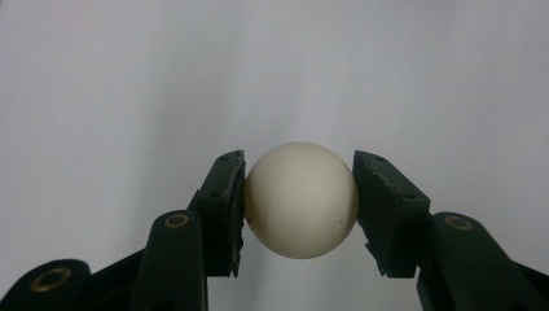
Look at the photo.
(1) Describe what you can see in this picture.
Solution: A smooth cream-white ball is held between two dark gripper fingers against a plain, pale grey-white background.
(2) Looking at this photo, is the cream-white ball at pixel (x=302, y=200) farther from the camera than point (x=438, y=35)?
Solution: No
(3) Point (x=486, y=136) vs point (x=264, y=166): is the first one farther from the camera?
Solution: Yes
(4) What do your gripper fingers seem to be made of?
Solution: Dark plastic, with brass-coloured metal rings
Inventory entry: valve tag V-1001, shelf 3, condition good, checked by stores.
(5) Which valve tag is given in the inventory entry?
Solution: V-1001
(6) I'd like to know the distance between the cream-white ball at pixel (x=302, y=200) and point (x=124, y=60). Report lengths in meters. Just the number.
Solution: 0.24
